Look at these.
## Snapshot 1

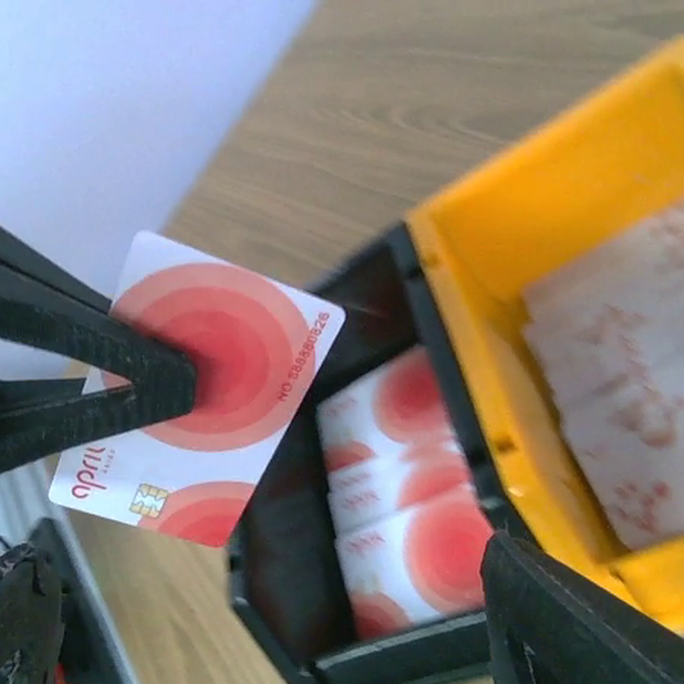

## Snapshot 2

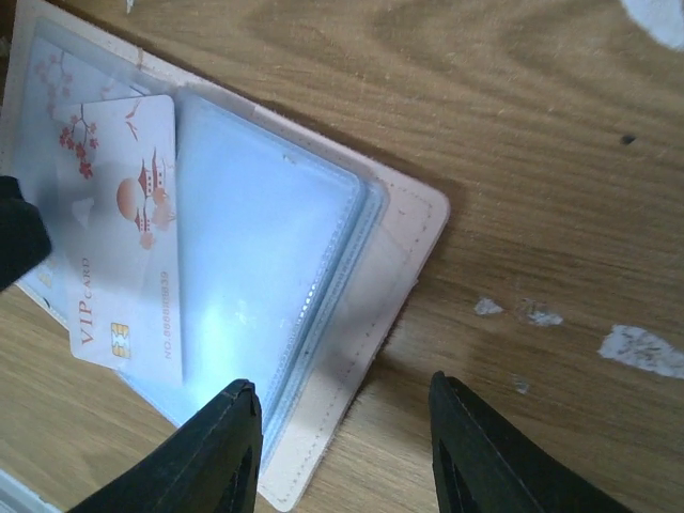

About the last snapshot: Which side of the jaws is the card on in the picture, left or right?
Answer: Left.
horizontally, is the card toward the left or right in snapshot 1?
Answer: Left.
